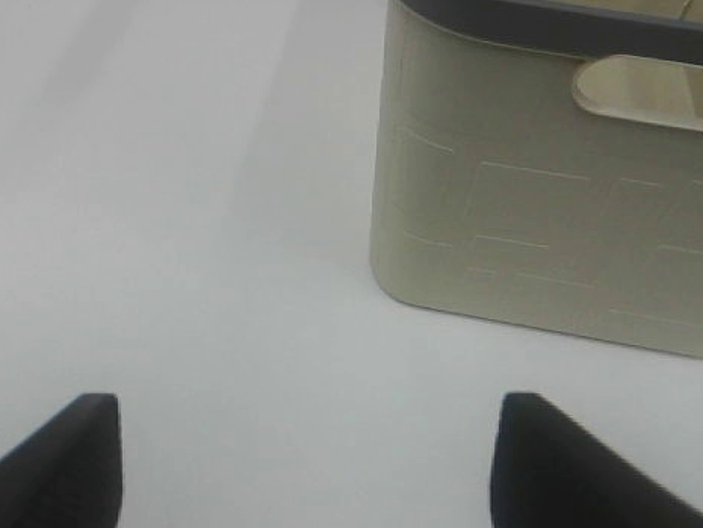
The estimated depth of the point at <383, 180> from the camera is 35 cm.
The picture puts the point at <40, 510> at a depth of 9 cm.
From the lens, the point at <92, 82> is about 50 cm away.
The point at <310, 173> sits 47 cm from the camera.
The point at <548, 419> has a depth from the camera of 11 cm.
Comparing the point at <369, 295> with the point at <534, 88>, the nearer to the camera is the point at <534, 88>.
